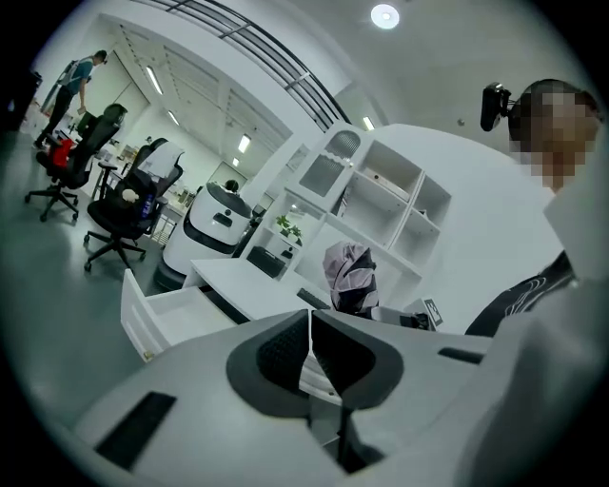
**In this picture, how far from the camera is the surface at (362, 252)? (Unit: m)**
0.21

**in the picture how much farther away the surface at (294, 284) is than the surface at (337, 193)
(Unit: m)**
0.20

**Report the depth value at the surface at (301, 136). (Unit: m)**
1.94

